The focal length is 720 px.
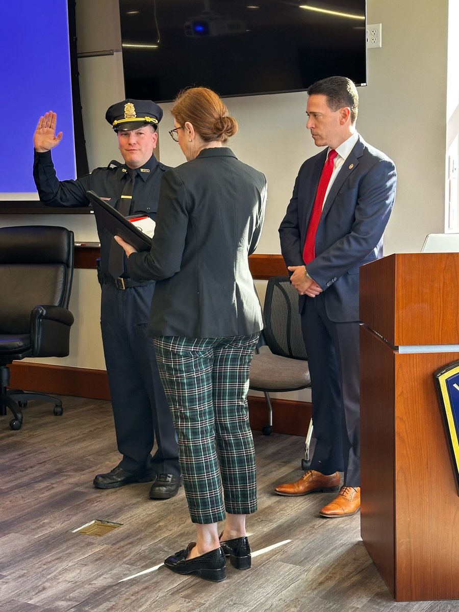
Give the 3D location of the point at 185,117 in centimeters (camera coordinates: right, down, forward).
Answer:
(-14, -61, 233)

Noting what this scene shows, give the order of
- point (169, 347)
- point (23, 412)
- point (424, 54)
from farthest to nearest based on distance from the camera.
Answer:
point (23, 412), point (424, 54), point (169, 347)

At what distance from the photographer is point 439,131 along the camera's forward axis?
3635mm

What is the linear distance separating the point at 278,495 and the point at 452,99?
2.18 metres

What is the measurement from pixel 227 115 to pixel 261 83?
167 centimetres

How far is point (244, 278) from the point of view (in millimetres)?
2424

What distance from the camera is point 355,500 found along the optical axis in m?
3.00

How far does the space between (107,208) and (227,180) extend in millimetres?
438

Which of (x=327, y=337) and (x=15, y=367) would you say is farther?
(x=15, y=367)

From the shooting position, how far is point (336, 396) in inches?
125

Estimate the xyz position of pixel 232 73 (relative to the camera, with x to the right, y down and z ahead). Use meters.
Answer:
(0.02, -1.28, 3.98)

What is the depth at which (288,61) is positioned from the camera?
3.82 m

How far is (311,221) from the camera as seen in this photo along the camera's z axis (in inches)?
122

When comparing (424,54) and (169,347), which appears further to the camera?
(424,54)

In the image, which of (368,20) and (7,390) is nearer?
(368,20)

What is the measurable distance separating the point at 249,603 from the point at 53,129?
2.28 metres

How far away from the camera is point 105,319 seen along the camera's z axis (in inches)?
132

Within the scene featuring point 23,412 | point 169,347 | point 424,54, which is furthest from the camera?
point 23,412

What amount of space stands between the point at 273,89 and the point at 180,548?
7.94 ft

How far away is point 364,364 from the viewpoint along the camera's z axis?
253cm

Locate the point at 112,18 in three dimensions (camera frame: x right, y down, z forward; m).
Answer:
(-0.76, -1.88, 4.73)

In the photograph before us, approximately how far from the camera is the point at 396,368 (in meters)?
2.08

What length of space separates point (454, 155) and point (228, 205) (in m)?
2.10
